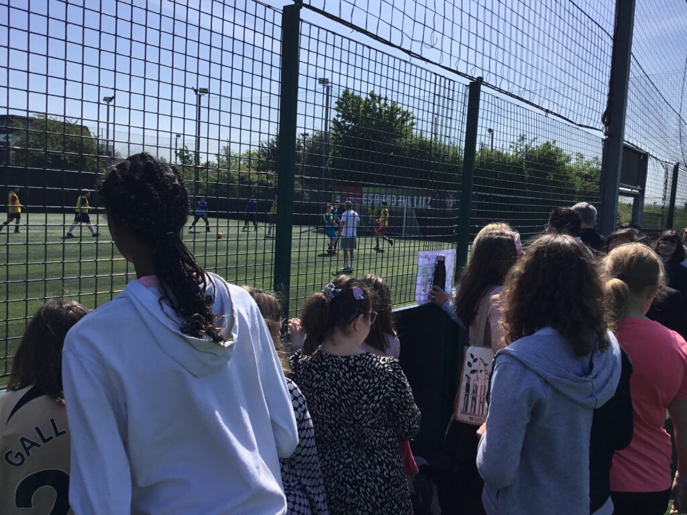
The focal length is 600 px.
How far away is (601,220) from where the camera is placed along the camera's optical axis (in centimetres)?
864

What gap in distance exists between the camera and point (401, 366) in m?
4.66

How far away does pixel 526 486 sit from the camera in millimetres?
2318

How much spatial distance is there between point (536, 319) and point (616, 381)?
1.27 feet

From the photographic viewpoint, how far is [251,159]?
3289 millimetres

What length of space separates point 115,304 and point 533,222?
6174 mm

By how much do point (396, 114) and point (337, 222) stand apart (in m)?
1.01

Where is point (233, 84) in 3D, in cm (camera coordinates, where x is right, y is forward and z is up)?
(-57, 310, 90)

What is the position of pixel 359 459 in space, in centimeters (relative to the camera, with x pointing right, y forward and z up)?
(8, 285, -96)

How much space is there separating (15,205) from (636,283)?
2.91m

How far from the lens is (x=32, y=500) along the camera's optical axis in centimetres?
211

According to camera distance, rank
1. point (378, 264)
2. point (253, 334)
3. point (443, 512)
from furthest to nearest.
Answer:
point (378, 264)
point (443, 512)
point (253, 334)

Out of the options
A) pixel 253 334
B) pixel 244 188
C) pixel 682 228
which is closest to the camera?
pixel 253 334

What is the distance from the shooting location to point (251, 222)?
134 inches

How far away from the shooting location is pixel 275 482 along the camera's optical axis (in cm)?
174

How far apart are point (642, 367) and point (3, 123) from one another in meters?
2.98

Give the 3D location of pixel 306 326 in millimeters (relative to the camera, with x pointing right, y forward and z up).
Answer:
(-184, 3016, -350)

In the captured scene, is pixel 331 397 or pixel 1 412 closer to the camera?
pixel 1 412

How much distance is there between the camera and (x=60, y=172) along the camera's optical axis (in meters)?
2.55

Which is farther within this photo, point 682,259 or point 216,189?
point 682,259

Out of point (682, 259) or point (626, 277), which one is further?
point (682, 259)

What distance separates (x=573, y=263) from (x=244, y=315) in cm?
132

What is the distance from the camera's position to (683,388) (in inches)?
116
